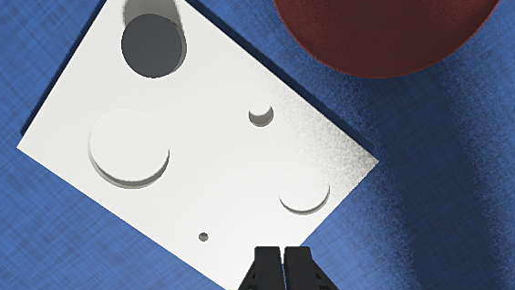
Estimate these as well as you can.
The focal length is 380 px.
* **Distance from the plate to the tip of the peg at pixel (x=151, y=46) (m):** 0.02
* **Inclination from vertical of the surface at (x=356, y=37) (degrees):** 54
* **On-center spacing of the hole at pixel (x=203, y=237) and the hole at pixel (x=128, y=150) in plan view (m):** 0.08
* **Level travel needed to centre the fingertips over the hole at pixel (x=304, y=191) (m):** 0.05
